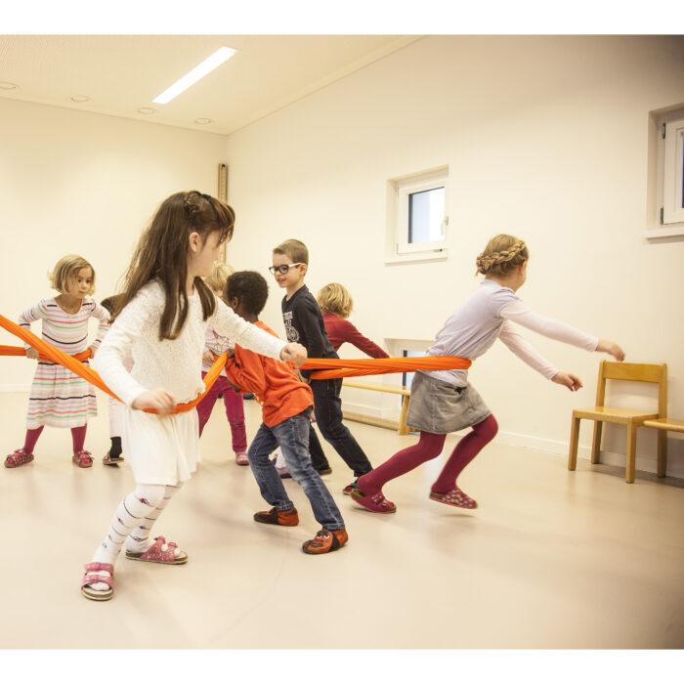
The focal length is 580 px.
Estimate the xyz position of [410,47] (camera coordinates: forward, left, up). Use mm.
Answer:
(5656, -669, 2863)

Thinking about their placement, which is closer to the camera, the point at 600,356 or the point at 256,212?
the point at 600,356

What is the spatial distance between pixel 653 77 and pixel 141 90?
5737 millimetres

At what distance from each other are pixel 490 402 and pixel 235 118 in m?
5.59

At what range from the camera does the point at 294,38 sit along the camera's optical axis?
5.66 metres

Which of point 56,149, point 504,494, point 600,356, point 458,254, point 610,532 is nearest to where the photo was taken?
point 610,532

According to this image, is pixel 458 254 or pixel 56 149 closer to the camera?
pixel 458 254

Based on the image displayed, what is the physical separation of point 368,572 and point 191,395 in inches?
37.2

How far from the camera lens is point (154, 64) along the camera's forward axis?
6383 mm

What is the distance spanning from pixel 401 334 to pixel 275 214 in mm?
2920

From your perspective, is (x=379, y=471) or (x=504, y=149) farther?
(x=504, y=149)

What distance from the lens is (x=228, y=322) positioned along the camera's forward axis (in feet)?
7.24

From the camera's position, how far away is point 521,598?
2012mm

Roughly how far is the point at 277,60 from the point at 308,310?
430cm

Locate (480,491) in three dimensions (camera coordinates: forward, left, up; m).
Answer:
(3.40, -0.81, -0.87)

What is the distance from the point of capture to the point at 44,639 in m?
1.70

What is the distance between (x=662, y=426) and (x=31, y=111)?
8000 millimetres

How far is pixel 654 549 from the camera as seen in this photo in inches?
98.6

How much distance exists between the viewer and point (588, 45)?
13.7 feet

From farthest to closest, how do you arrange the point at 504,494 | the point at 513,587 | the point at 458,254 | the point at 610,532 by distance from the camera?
the point at 458,254
the point at 504,494
the point at 610,532
the point at 513,587

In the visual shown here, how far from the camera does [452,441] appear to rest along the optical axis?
15.7 ft

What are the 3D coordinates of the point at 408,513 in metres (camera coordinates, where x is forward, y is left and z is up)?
(2.94, -0.34, -0.86)

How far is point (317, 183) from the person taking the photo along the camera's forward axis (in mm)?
6891
